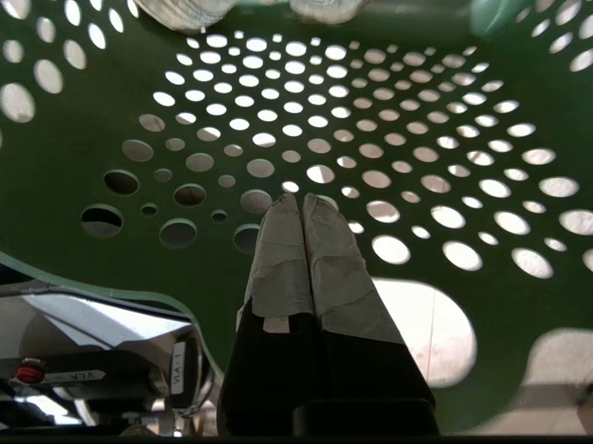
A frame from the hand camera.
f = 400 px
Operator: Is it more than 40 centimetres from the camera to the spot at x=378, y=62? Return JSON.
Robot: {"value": false}
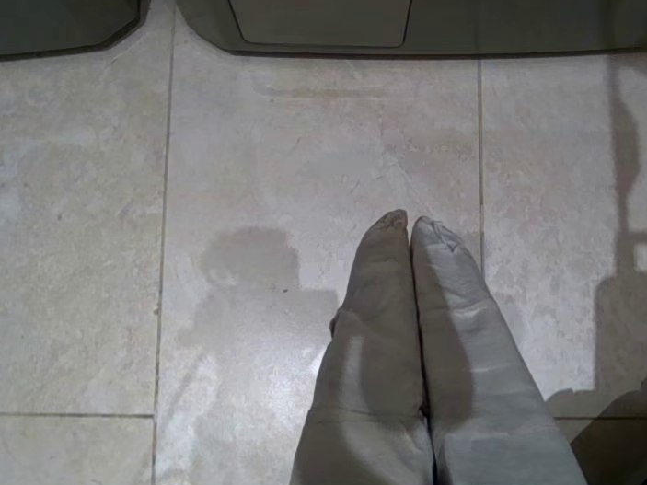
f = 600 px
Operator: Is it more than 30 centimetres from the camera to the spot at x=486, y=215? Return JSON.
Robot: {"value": true}
